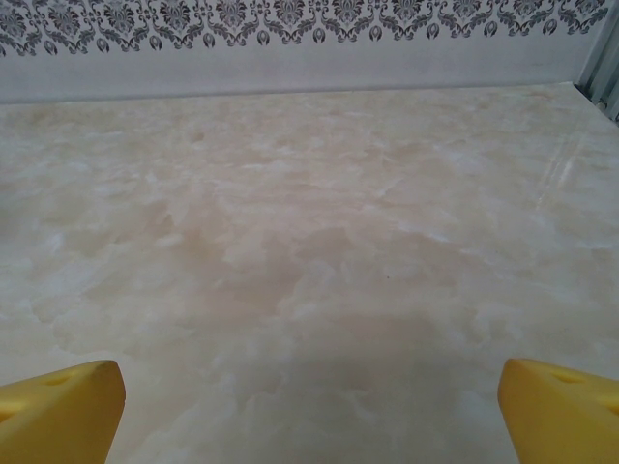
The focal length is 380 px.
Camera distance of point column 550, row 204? ~26.2 centimeters
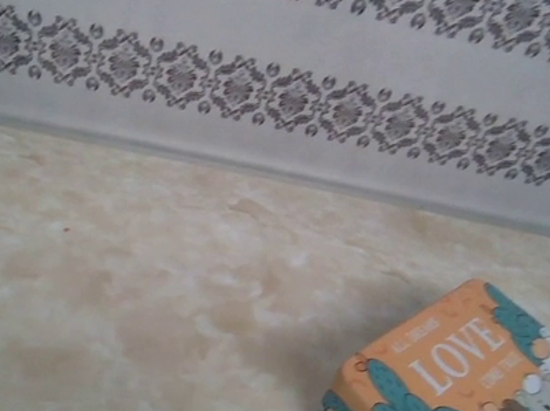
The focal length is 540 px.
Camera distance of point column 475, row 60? ~57.6 centimeters
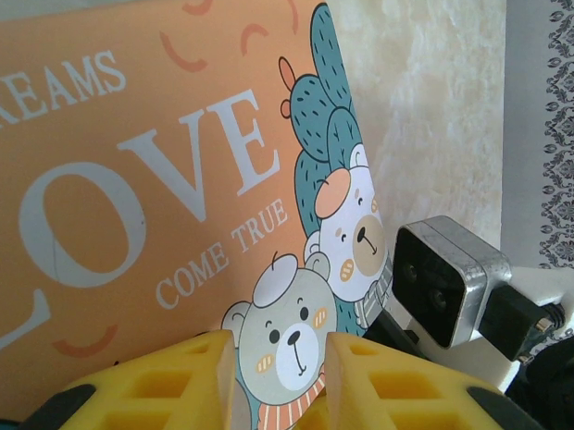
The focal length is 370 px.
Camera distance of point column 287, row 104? ~11.1 centimeters
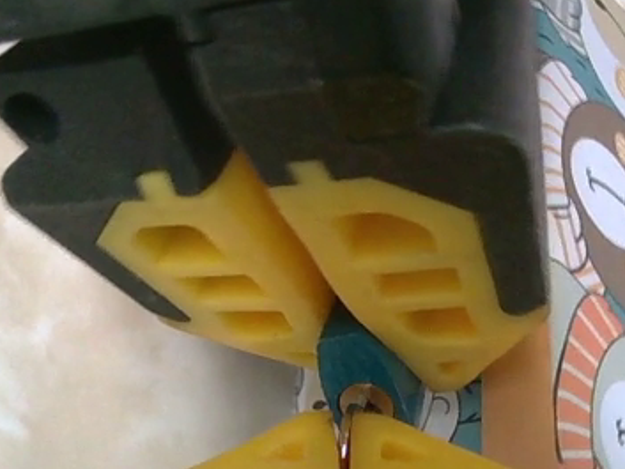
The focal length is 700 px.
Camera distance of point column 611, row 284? ~12.9 centimeters
